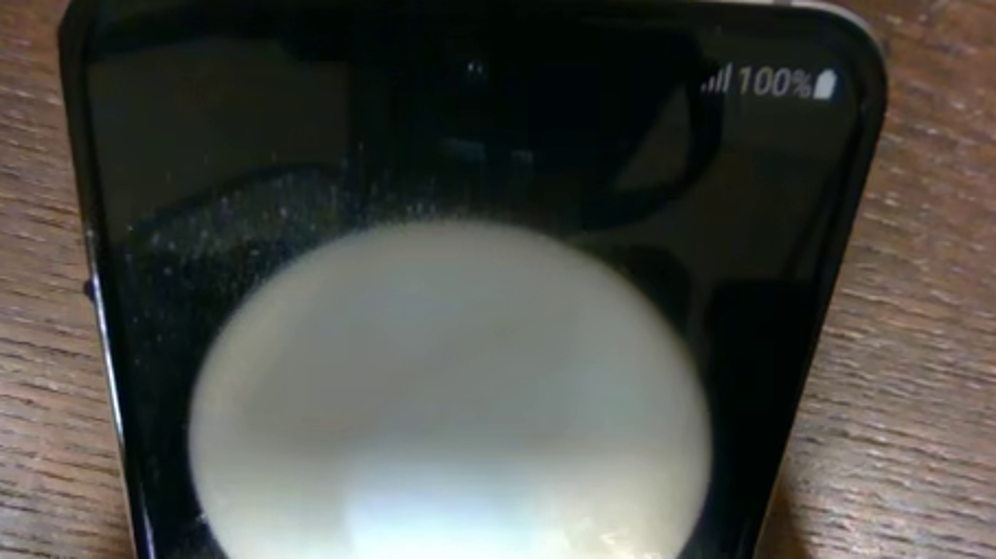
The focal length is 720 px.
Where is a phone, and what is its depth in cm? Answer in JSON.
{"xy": [459, 321], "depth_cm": 7.0}
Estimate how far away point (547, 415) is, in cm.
7.3
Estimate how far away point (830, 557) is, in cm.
9.1
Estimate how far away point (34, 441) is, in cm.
8.4
